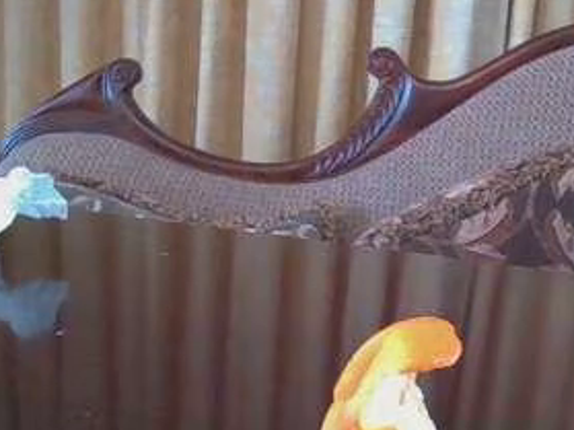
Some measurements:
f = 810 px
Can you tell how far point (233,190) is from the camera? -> 1.76 m
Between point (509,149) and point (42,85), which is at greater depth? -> Point (42,85)
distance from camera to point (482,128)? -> 1.62 m
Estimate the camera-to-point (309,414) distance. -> 0.28 m
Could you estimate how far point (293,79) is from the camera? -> 2.30 m
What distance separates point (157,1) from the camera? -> 2.35 m
